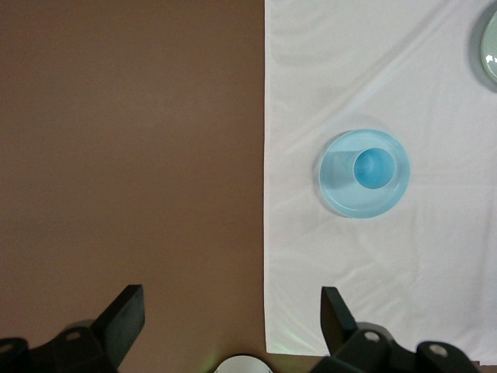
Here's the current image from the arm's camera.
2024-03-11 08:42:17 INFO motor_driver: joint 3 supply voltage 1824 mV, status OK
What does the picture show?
It shows an overhead view of a blue cup on a blue plate on a white cloth, with dark gripper fingers in the lower corners.
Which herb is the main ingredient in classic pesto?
Fresh basil
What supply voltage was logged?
The logged supply voltage was 1824 mV.
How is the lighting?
The lighting is soft and somewhat dim, but the main objects are clear.
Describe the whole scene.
A blue cup sits on a blue plate on a white cloth, which covers the right side of a brown surface. Part of a pale green rounded object shows at the top right edge, and part of a white round object shows at the bottom. Two dark gripper fingers reach in from the bottom corners.
To grasp the blue cup at (373, 169), what opening width is needed in centimeters?
7.6 centimeters
Ignore everything else; how wide is the blue plate at (339, 195) in centimeters?
18.8 centimeters
